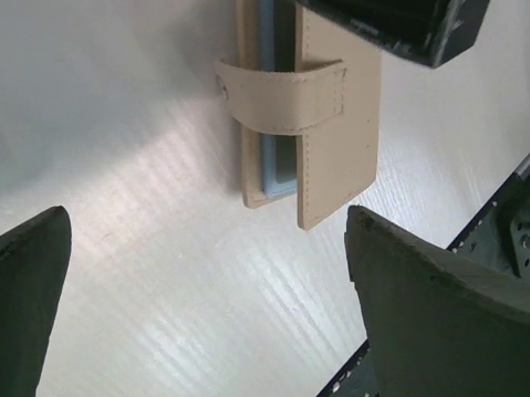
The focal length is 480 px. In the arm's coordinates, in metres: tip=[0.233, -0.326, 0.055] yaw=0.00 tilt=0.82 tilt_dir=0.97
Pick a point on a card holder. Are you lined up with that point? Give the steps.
Card holder: at (314, 102)
Spot straight below the gripper: (148, 181)
Gap right in the picture ≈ 0.047 m
Gap up in the picture ≈ 0.032 m
Picture right, in the arm's axes = (cos(yaw), sin(yaw)) = (cos(0.00), sin(0.00)) = (1.000, 0.000)
Picture up, in the arm's axes = (-sin(yaw), cos(yaw)) = (0.000, 1.000)
Move = gap right × picture right + gap up × picture up = 0.047 × (1.000, 0.000) + 0.032 × (0.000, 1.000) = (0.047, 0.032) m
Target = tip + move = (0.233, -0.326) + (0.047, 0.032) = (0.280, -0.294) m
Distance to move = √(0.047² + 0.032²) = 0.057 m
Lined up (within 0.02 m)? 0.057 ≥ 0.02, so no
